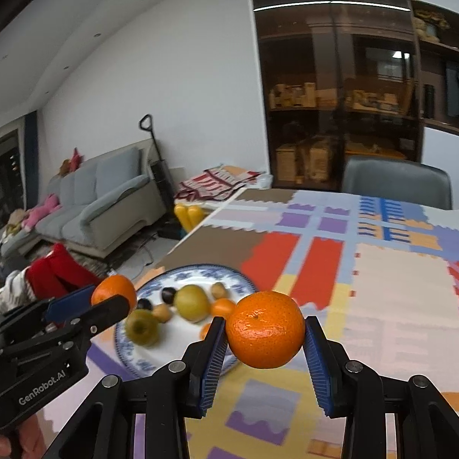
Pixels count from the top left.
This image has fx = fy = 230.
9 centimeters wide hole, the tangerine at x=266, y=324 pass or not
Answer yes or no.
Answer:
Yes.
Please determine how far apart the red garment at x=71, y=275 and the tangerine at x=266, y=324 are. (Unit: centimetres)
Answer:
52.4 centimeters.
